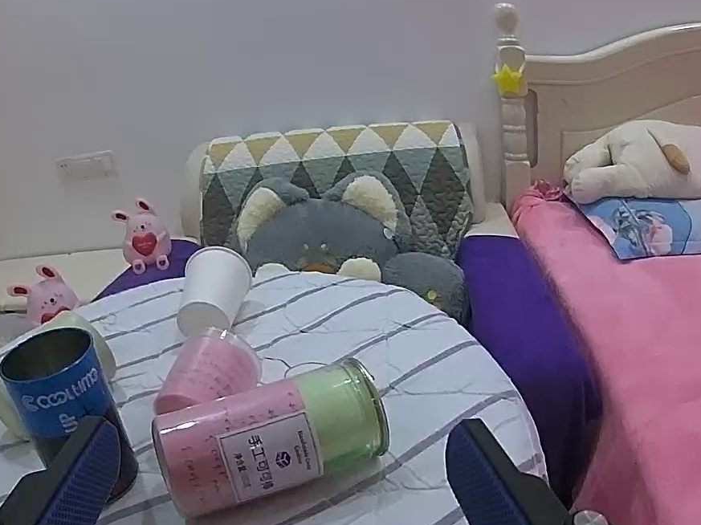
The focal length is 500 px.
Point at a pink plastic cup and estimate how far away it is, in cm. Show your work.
Pixel: (215, 363)
Edge pixels: (166, 376), (255, 351)
Apparent size = sqrt((255 - 166)**2 + (376 - 351)**2) = 92 px
Real size ~ 6.6 cm
Depth = focal length * real size / apparent size = 500 * 6.6 / 92 = 35.9 cm
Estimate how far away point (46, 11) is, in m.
1.233
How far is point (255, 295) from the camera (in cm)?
55.0
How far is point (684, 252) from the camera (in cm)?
74.6
